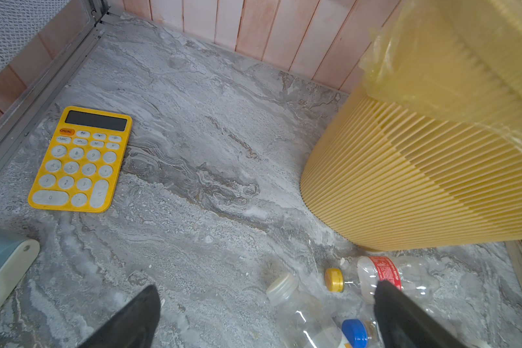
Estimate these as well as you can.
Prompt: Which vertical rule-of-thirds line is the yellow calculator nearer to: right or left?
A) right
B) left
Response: B) left

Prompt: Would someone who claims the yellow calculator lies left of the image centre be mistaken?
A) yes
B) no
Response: B) no

